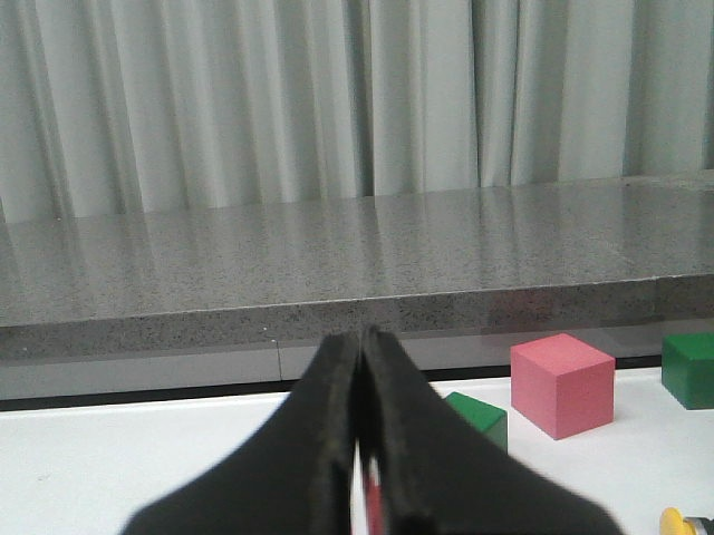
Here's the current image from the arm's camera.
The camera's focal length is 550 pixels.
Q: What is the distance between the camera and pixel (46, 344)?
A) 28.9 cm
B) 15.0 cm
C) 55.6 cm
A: C
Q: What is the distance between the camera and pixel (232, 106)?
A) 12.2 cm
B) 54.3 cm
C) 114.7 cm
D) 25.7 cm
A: C
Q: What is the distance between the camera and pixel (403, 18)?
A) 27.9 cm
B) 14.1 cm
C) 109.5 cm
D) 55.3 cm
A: C
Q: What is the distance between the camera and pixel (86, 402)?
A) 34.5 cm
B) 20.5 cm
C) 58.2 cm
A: C
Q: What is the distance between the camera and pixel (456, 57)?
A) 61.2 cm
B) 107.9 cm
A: B
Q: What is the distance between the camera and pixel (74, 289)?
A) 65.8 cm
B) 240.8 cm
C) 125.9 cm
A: A
